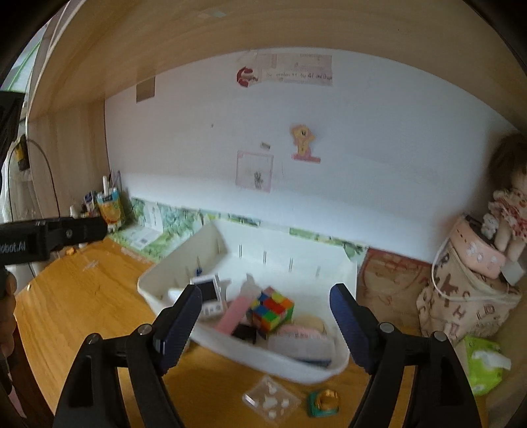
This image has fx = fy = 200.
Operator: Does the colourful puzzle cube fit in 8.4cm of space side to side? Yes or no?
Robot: Yes
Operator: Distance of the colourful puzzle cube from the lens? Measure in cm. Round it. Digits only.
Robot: 29
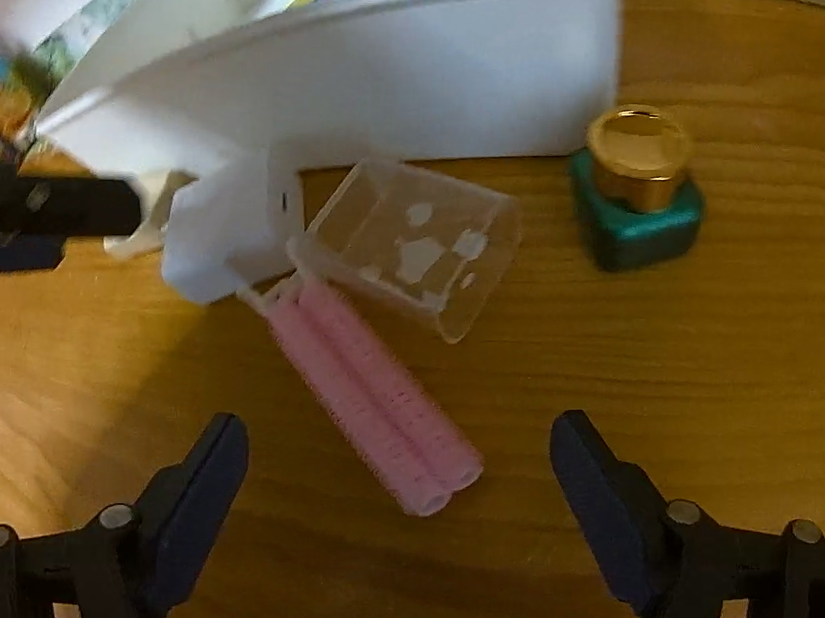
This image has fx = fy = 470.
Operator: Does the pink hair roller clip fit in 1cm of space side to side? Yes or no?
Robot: No
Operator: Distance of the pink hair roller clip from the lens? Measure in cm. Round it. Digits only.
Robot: 13
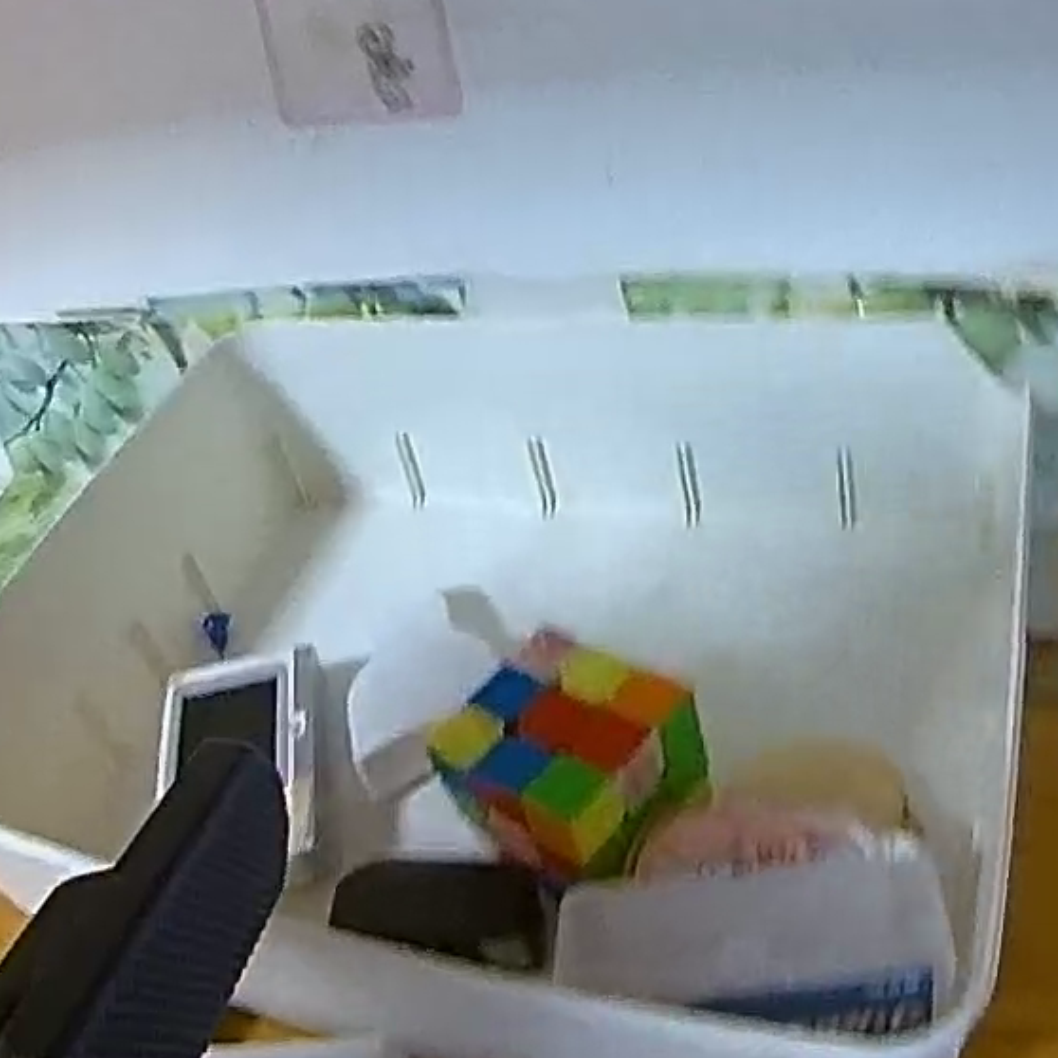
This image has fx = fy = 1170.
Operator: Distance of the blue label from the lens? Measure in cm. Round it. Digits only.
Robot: 23
